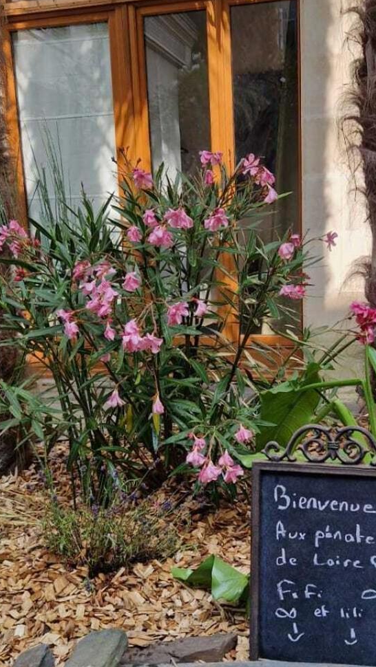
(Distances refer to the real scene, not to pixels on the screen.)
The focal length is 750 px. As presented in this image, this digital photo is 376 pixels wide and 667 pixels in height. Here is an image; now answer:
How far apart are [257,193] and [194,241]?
0.34 m

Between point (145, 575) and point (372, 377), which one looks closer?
point (145, 575)

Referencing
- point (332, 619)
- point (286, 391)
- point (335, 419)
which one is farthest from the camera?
point (335, 419)

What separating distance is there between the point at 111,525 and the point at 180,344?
83 centimetres

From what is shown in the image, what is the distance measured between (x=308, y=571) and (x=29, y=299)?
1458mm

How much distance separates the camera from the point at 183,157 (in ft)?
16.1

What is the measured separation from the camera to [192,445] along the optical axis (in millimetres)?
2423

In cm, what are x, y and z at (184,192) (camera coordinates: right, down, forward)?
(-1, -51, 277)

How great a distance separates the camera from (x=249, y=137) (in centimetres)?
474

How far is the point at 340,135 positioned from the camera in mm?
4111

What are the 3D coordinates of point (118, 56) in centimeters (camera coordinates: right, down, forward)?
(-43, -171, 484)

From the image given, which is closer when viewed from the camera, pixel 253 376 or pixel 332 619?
pixel 332 619

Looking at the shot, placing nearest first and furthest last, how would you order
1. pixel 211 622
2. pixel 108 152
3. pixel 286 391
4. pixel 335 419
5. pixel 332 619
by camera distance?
pixel 332 619 < pixel 211 622 < pixel 286 391 < pixel 335 419 < pixel 108 152

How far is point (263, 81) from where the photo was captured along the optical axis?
4659 millimetres

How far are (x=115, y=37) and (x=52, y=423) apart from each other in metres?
2.91

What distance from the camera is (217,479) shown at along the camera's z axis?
2.61 meters

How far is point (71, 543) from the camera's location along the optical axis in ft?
7.81

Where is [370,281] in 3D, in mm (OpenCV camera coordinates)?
(720, -203, 2939)

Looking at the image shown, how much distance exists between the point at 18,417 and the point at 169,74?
2901 millimetres

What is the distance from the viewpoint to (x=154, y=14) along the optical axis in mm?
4766

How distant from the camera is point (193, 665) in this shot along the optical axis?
64.0 inches

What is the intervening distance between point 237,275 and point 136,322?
0.68 metres

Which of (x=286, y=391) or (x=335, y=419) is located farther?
(x=335, y=419)
